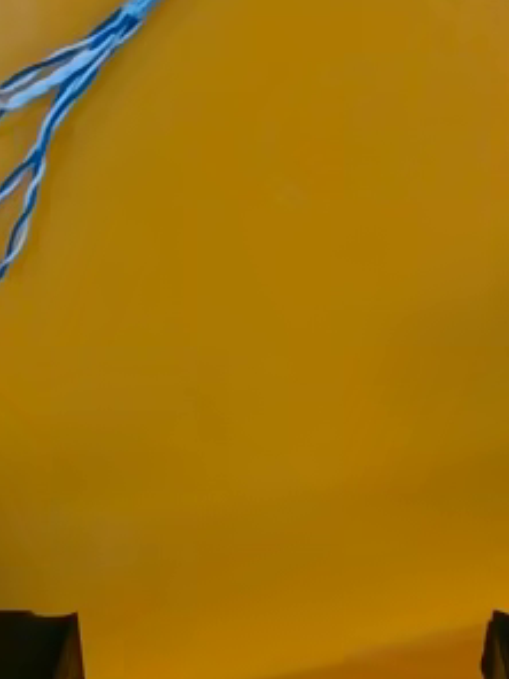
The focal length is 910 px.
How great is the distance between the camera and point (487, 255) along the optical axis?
0.676 feet

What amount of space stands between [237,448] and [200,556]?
0.031m

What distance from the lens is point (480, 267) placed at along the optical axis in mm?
207

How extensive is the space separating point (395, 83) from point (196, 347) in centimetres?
7.6

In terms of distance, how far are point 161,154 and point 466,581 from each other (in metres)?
0.131

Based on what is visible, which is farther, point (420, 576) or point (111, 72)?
point (420, 576)

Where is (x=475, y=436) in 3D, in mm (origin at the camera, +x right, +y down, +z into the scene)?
(53, 23, 223)

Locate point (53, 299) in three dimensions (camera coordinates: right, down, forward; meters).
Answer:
(-0.046, -0.010, 0.211)

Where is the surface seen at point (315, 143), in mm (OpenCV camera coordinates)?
(13, -44, 197)

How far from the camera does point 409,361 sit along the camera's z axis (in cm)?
21.6

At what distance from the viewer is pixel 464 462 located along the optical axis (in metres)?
0.225

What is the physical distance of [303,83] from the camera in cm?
19.2

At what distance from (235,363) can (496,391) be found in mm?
63

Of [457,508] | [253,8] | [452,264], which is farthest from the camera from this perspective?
[457,508]

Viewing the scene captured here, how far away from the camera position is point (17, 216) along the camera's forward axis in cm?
20.4

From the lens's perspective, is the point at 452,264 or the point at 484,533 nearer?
the point at 452,264

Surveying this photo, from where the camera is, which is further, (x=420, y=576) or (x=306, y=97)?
(x=420, y=576)

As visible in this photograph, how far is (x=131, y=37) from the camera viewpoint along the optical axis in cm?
18.9

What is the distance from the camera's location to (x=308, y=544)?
23.4cm

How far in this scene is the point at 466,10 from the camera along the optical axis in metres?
0.186

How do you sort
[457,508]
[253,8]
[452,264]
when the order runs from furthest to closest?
[457,508] > [452,264] > [253,8]

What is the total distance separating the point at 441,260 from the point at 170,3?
3.29 inches

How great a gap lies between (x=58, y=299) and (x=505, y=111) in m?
0.110
